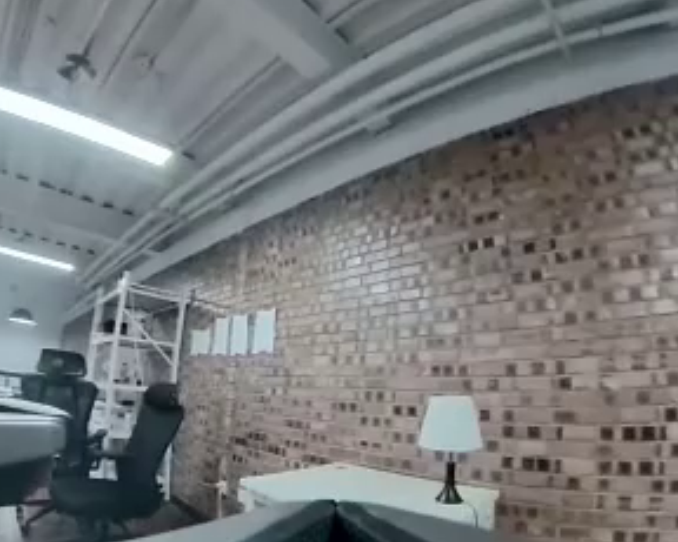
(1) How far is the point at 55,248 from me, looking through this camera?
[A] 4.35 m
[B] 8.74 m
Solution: [A]
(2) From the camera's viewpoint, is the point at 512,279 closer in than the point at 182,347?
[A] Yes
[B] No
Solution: [A]
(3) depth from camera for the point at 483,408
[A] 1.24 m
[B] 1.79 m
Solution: [A]
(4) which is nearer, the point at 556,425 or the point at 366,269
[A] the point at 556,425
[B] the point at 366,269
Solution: [A]
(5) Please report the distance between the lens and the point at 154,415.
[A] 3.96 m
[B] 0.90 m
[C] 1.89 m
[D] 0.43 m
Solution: [C]
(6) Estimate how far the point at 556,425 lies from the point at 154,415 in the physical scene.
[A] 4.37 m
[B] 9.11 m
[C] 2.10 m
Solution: [C]
